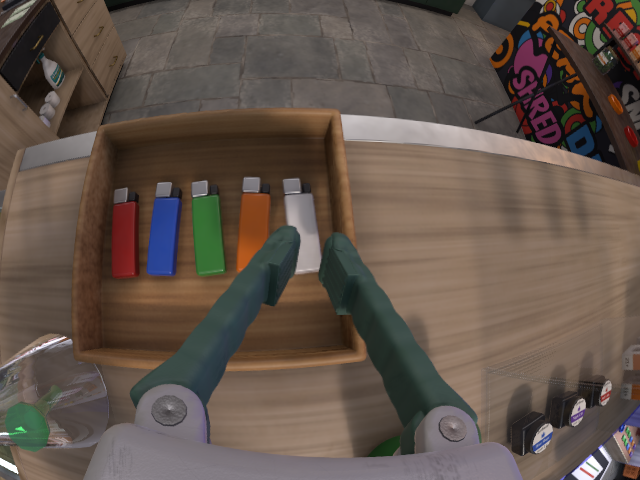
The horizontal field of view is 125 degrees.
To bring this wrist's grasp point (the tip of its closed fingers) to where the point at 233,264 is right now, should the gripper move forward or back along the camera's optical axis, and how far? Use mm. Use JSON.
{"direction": "forward", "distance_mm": 48}

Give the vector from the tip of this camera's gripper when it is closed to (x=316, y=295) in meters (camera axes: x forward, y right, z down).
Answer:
(0.052, 0.003, 0.035)

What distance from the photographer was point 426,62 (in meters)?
1.796

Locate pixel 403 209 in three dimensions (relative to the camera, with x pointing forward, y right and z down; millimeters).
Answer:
(267, 78, -29)

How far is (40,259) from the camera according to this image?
20.1cm

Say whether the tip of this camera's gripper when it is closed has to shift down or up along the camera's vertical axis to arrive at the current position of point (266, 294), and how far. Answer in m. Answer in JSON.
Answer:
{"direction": "down", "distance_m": 0.018}

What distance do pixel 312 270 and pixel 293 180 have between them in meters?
0.075

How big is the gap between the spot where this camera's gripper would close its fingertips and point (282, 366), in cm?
7.6

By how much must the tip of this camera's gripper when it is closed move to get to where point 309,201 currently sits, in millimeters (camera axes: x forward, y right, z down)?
(57, -2, -39)

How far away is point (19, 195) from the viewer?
0.685 feet

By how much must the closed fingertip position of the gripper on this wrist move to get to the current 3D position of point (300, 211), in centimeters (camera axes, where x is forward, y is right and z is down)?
(5.4, -0.9, -3.1)

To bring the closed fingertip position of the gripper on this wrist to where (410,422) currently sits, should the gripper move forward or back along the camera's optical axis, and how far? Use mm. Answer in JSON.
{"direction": "back", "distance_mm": 99}

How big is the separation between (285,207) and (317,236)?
0.035m

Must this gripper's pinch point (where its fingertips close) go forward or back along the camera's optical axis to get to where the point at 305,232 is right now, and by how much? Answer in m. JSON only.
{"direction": "forward", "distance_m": 0.050}

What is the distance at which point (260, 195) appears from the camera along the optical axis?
0.229 m

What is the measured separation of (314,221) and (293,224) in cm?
1.7

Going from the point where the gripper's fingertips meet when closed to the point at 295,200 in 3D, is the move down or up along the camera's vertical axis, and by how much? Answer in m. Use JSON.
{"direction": "up", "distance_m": 0.040}

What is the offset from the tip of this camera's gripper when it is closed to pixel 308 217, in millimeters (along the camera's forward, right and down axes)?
(54, -3, -26)

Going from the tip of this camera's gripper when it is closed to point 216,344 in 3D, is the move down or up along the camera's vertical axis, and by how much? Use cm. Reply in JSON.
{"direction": "down", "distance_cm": 2.5}

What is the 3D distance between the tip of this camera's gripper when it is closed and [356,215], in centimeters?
9.5
